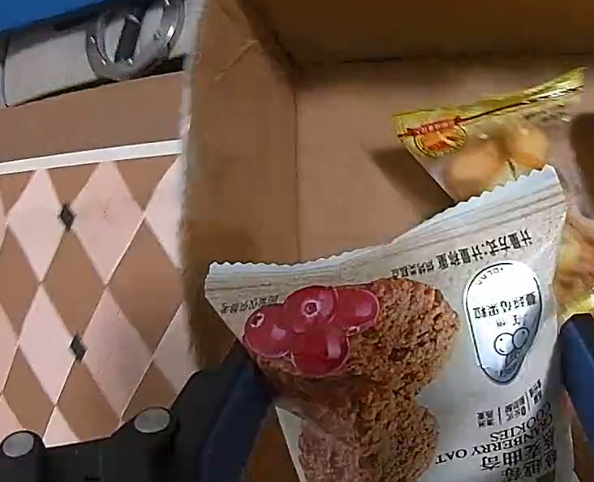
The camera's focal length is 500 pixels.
Q1. For point <231, 453> and point <546, 58>, which is farther from the camera?
A1. point <546, 58>

Q2. please estimate depth for point <186, 468>
A2. 3.0 in

Q3. Depth reading at point <264, 240>?
A3. 7.6 in

Q4. I want to know how far point <183, 37> is from the camera.
A4. 23.0 in

Q5. Please give distance of point <224, 259> from point <522, 384>.
A5. 3.9 in

